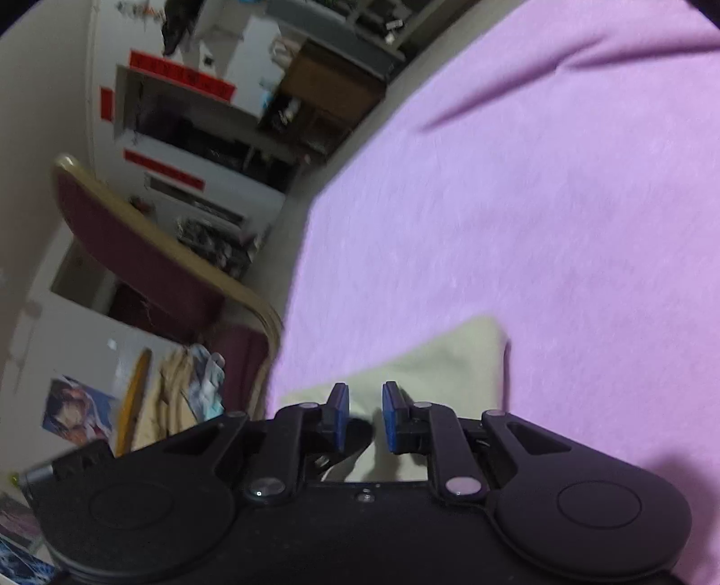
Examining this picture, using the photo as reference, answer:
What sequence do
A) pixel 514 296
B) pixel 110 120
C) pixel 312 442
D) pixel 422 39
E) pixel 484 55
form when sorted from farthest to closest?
pixel 110 120 → pixel 422 39 → pixel 484 55 → pixel 514 296 → pixel 312 442

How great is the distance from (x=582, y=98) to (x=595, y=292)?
112 millimetres

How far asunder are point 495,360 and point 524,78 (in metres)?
0.186

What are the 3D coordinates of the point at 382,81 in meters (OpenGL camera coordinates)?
(0.100, 1.511, -1.823)

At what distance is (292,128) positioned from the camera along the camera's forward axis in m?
2.043

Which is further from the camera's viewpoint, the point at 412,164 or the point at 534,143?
the point at 412,164

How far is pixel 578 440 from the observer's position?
0.285 ft

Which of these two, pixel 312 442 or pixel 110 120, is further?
pixel 110 120

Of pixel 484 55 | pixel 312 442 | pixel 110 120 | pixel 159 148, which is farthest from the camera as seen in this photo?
pixel 159 148

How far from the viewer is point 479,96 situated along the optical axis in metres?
0.199

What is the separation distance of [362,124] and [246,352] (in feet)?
5.854

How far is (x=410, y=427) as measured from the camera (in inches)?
3.81

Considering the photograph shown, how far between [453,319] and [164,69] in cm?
302.2

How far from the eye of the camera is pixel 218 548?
39 mm

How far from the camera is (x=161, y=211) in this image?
334.9 centimetres

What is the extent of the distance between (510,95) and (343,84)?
206.1 centimetres

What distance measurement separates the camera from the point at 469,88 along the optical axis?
0.205 meters

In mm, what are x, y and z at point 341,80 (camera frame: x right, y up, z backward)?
(-163, 1450, -1737)

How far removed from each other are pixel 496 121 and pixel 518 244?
10.2 centimetres

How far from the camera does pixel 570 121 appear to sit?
0.416 feet

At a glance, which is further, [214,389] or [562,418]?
[214,389]

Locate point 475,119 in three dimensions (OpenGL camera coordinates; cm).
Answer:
(7.5, 13.4, -19.7)

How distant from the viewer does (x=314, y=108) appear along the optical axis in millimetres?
1899
